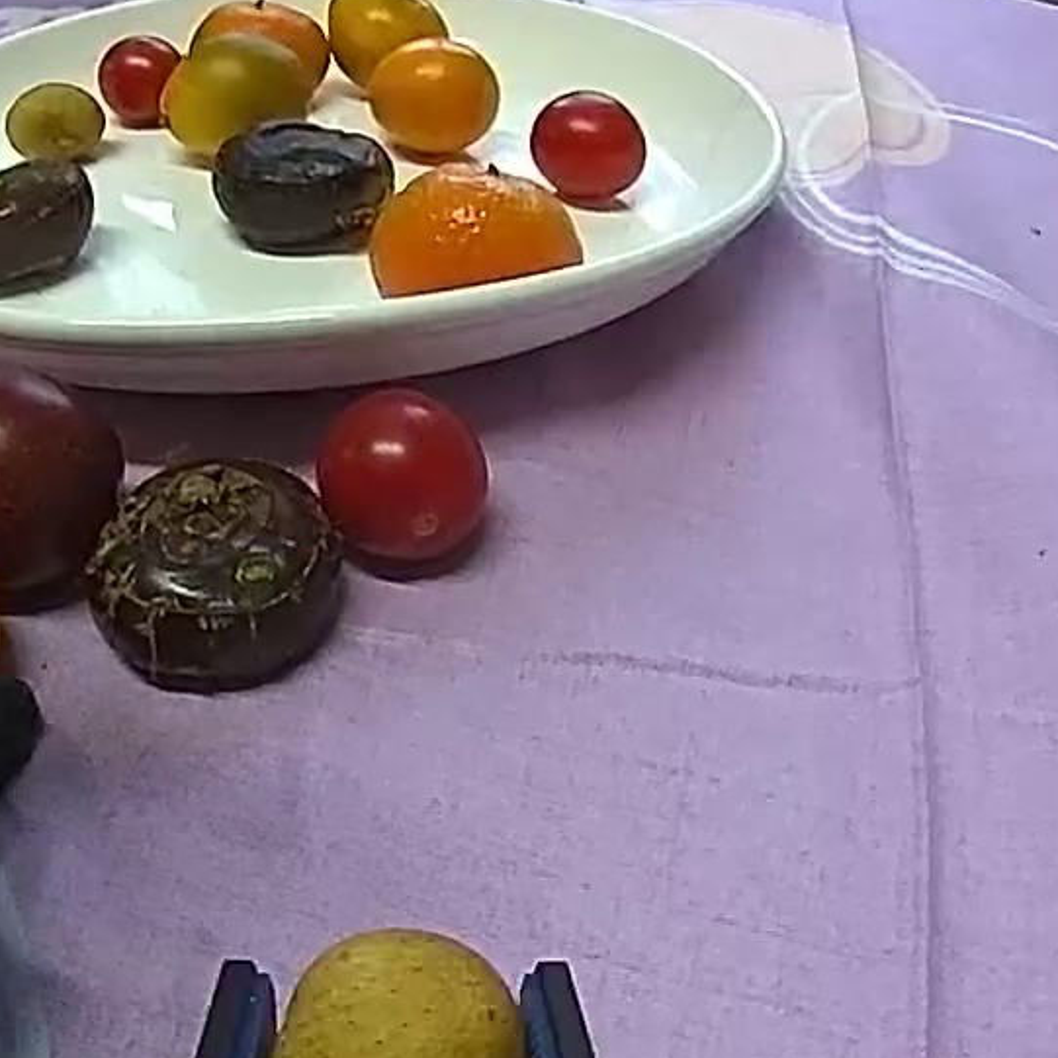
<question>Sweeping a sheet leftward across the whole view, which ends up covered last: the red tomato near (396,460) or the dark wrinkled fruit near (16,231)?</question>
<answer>the dark wrinkled fruit</answer>
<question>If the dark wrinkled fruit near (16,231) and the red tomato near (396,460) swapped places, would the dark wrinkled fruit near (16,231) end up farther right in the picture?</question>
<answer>yes</answer>
